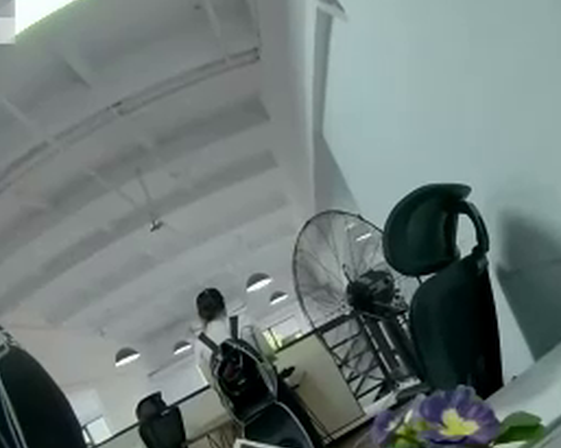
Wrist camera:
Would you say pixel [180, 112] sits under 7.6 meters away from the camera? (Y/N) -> Y
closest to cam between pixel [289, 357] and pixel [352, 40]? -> pixel [352, 40]
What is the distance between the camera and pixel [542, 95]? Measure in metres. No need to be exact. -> 0.4
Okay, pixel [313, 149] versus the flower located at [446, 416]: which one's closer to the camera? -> flower located at [446, 416]
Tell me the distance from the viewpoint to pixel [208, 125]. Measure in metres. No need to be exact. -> 3.7
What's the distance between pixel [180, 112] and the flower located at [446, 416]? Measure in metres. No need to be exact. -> 3.6
